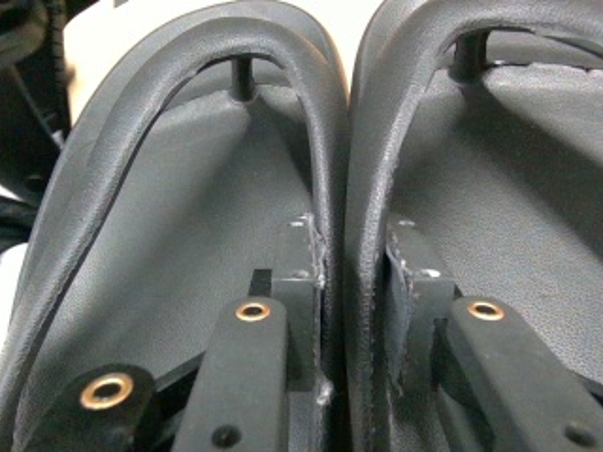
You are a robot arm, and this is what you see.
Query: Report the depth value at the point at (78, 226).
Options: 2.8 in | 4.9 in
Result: 4.9 in
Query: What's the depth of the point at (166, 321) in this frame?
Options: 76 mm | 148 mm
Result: 148 mm
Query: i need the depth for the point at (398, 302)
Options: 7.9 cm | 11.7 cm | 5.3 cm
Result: 7.9 cm
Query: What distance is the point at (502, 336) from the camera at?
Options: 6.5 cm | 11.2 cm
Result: 6.5 cm
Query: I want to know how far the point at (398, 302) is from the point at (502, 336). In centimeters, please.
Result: 2.0 cm
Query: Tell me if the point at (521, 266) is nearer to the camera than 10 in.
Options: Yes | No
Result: Yes
